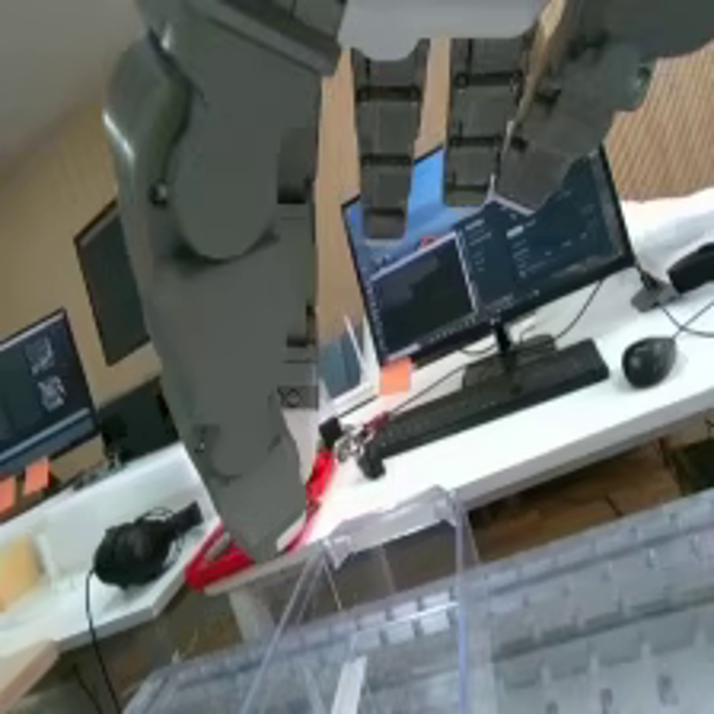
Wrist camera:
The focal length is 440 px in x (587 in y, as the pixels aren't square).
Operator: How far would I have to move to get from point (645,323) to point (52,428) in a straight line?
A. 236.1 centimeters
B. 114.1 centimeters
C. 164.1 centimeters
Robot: C
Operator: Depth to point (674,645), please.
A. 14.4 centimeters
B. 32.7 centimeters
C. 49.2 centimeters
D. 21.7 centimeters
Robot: D
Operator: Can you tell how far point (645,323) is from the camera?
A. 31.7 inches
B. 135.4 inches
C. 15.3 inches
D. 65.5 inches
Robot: A
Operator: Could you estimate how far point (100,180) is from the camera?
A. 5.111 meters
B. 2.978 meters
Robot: B
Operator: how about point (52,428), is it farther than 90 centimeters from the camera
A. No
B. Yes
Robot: B
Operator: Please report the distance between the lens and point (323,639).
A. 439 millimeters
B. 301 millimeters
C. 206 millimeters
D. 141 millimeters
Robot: B
